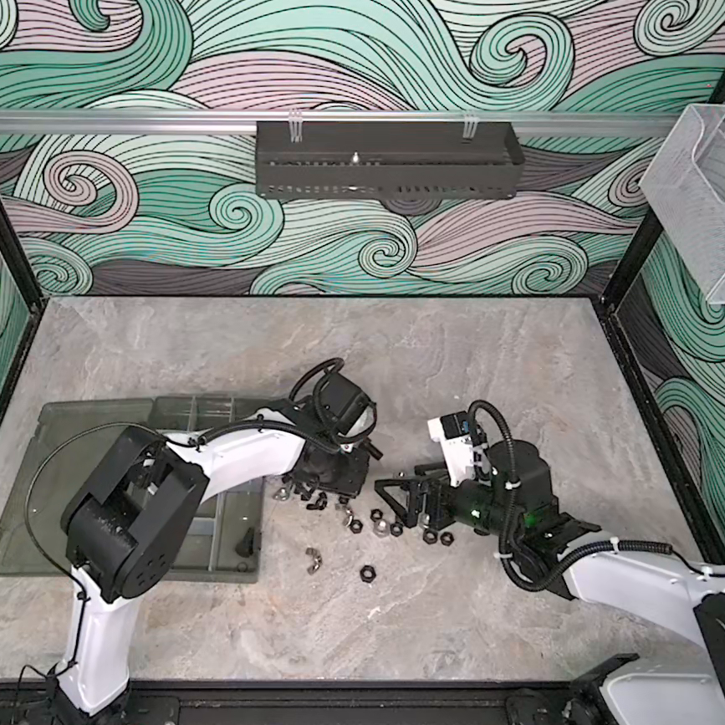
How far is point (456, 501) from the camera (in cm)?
77.2
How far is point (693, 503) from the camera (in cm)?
100.4
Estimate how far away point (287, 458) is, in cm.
67.0
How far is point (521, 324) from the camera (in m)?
1.197
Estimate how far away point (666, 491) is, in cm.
96.9
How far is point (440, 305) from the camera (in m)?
1.232
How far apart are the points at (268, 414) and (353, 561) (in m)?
0.335
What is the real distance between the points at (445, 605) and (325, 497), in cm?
22.8
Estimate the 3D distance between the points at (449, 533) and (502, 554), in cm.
22.7
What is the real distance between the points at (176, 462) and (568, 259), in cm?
98.2
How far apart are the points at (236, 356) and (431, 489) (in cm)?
49.2
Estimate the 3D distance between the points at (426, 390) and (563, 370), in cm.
26.5
